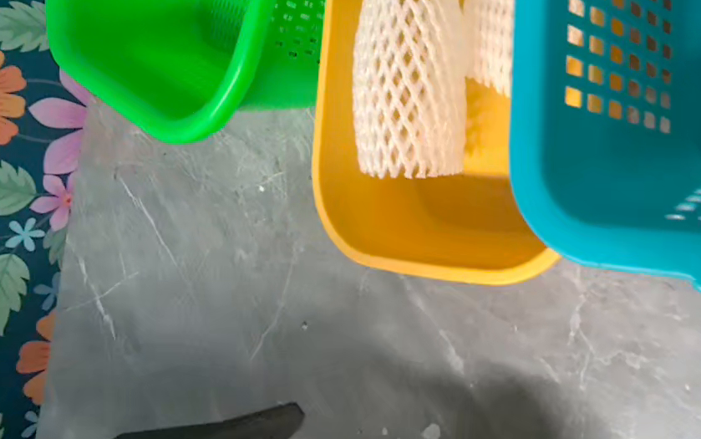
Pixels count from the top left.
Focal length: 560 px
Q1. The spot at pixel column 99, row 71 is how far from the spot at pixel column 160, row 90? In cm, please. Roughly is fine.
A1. Approximately 5 cm

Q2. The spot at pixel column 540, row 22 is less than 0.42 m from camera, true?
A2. Yes

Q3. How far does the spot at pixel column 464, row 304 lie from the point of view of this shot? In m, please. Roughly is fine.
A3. Approximately 0.32 m

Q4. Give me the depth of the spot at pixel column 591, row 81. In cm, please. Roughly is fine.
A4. Approximately 20 cm

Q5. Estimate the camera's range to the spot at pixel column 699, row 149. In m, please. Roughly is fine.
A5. Approximately 0.22 m

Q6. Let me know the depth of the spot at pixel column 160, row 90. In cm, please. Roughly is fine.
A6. Approximately 41 cm

